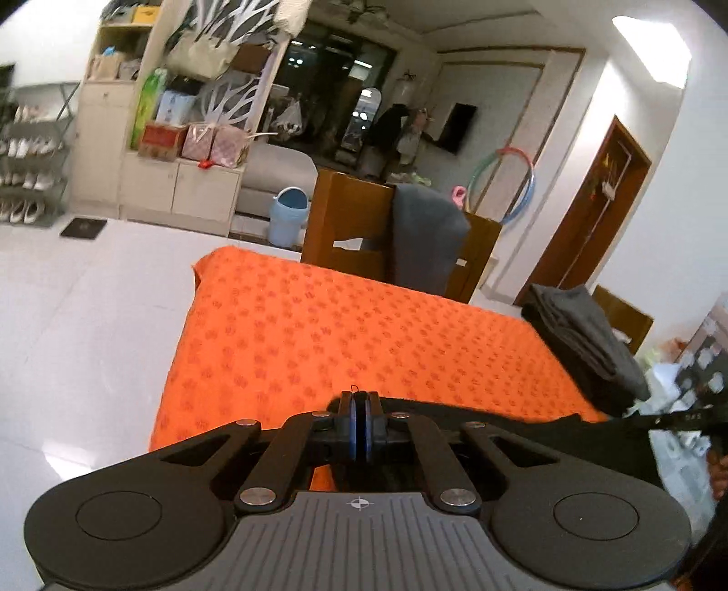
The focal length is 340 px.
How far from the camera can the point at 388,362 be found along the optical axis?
1.153 ft

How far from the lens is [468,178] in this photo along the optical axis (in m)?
3.38

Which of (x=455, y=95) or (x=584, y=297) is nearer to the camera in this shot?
(x=584, y=297)

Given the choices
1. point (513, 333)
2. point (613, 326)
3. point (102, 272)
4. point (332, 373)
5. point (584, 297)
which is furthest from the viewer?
point (102, 272)

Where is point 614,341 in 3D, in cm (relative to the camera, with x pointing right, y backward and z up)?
(48.3, -51.8, -4.3)

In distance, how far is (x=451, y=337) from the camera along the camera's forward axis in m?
0.44

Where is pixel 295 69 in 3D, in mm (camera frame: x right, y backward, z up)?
(-870, -3746, 3433)

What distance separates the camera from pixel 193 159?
5.563 ft

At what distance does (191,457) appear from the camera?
0.07 meters

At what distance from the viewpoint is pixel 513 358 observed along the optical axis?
46.6 cm

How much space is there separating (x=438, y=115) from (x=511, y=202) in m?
2.11

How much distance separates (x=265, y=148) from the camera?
99.87 inches

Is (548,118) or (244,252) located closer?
(244,252)

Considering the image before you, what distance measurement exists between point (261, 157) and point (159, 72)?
1.07 meters

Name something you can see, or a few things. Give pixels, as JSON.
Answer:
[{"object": "black garment", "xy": [523, 425]}]

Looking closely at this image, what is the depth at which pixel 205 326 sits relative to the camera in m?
0.28

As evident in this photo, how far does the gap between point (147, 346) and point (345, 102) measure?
451.6 centimetres

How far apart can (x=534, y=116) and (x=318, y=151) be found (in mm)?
3131
